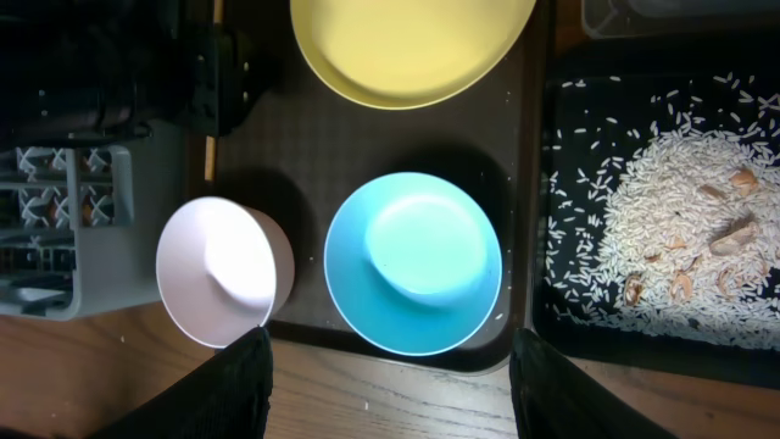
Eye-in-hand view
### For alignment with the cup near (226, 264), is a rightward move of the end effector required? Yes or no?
no

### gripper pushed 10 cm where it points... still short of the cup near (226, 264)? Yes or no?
yes

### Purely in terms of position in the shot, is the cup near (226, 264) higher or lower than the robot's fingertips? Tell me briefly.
The cup near (226, 264) is higher in the shot.

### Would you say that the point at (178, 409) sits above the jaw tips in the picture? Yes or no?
No.

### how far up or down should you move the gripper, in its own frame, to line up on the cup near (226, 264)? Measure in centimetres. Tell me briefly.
Move the gripper 11.8 cm down.

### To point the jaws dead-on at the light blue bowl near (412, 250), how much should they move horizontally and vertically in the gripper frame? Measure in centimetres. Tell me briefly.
Go 1.8 cm to the right and 7.6 cm down.

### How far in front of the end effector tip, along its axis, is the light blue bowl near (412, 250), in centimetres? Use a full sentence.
The approach-axis offset between the TCP and the light blue bowl near (412, 250) is 19.0 cm.

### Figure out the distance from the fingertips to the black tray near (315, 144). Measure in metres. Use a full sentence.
The separation between the fingertips and the black tray near (315, 144) measures 0.258 m.

